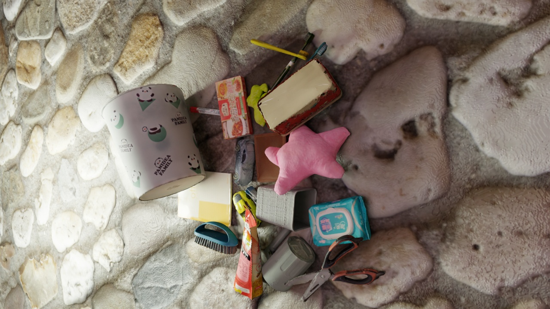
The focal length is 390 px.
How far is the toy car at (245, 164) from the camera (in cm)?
99.0
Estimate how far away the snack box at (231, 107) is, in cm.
101.3
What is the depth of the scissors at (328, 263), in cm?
83.7
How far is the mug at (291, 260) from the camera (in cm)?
92.1
